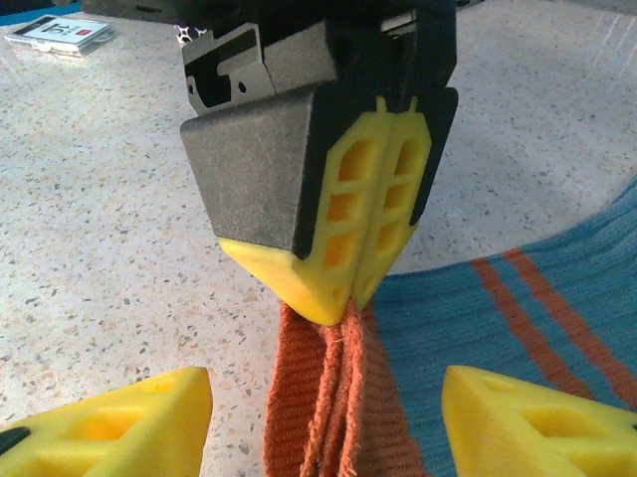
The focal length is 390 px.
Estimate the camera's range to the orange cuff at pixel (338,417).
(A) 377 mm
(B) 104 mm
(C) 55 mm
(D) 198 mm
(B)
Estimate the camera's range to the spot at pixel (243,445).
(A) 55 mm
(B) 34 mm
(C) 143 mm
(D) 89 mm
(C)
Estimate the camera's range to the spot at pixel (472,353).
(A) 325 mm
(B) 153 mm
(B)
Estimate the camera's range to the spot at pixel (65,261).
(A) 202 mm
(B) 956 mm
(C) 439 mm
(A)
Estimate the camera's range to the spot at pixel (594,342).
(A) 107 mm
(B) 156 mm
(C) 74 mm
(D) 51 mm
(B)
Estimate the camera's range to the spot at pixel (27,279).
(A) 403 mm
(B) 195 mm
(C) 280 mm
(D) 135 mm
(B)
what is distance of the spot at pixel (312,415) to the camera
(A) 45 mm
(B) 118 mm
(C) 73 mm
(B)
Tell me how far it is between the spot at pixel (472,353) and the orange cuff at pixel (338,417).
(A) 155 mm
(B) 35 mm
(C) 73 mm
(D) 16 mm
(C)
